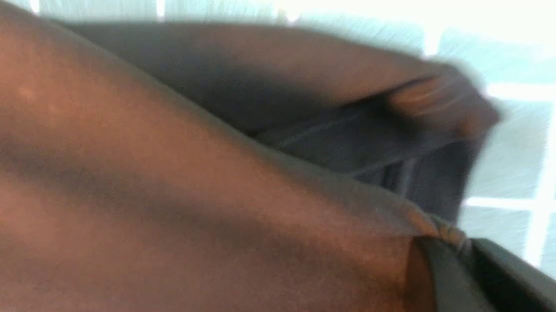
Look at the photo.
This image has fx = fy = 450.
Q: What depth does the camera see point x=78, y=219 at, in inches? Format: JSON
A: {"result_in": 6.1}
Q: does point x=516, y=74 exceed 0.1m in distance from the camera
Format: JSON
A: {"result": true}
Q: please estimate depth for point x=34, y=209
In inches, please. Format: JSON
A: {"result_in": 6.1}
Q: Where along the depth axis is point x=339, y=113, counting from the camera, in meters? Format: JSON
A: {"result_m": 0.163}
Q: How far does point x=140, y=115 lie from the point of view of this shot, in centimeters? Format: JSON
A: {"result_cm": 15.2}
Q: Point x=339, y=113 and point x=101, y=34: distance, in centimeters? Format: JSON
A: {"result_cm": 9.1}
